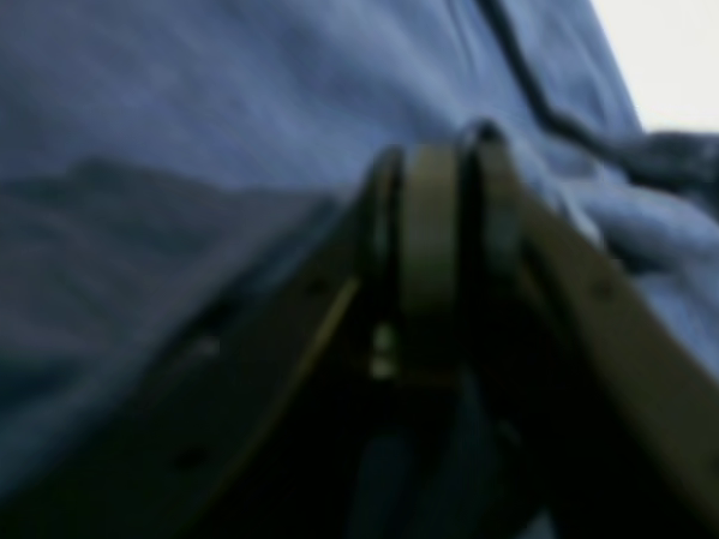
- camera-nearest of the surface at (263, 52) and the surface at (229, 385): surface at (229, 385)
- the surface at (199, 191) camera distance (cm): 14.8
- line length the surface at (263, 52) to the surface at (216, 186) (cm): 3.6
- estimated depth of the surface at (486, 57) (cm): 19.7
